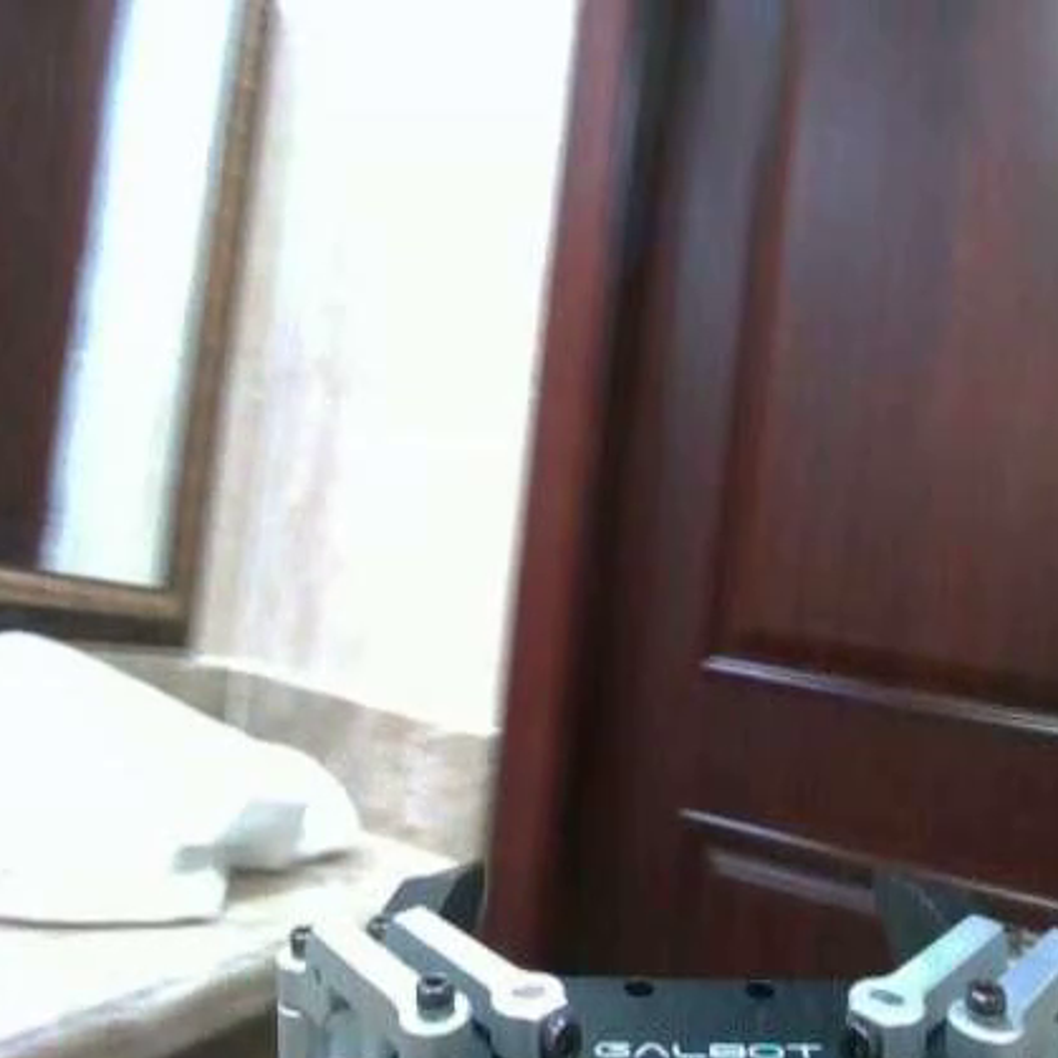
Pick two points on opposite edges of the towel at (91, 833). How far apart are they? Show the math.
True span ≈ 19.9 cm
Opposite edges: (73, 925), (123, 672)
Apparent span = √((123 − 73)² + (925 − 672)²) = 258 px
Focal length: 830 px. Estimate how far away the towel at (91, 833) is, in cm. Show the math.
Depth = focal length × true span ÷ apparent span = 830 × 19.9 ÷ 258 = 64.0 cm
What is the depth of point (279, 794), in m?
0.74
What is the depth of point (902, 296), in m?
0.92
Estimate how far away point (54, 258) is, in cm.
123.6
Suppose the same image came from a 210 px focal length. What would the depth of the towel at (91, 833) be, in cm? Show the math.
Depth = focal length × true span ÷ apparent span = 210 × 19.9 ÷ 258 = 16.2 cm
